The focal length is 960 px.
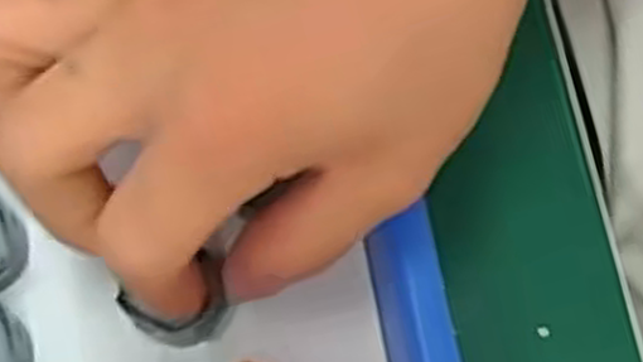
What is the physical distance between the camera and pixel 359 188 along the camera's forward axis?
208 millimetres

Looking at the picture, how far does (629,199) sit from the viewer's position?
346mm

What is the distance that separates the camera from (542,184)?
259 mm

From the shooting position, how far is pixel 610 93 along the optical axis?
35.8 centimetres

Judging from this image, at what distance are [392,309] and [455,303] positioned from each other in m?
0.02

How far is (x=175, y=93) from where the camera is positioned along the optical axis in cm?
18.8

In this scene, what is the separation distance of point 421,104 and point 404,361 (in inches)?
2.89

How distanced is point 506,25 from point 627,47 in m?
0.16

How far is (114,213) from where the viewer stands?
197 mm

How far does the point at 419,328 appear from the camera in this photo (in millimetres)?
240

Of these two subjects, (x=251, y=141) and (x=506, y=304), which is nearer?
(x=251, y=141)

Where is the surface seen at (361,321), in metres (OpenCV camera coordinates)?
(0.011, 0.037, 0.250)

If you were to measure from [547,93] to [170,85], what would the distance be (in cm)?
11.4

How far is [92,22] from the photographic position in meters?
0.21

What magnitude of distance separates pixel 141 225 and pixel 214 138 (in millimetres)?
25

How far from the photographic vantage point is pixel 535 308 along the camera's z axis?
255mm

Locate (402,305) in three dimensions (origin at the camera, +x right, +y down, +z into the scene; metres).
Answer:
(0.021, 0.032, 0.244)

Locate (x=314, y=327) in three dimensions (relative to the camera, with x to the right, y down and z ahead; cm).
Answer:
(-0.2, 3.9, 25.3)

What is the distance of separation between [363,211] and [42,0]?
0.08m

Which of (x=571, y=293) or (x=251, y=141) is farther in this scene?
(x=571, y=293)
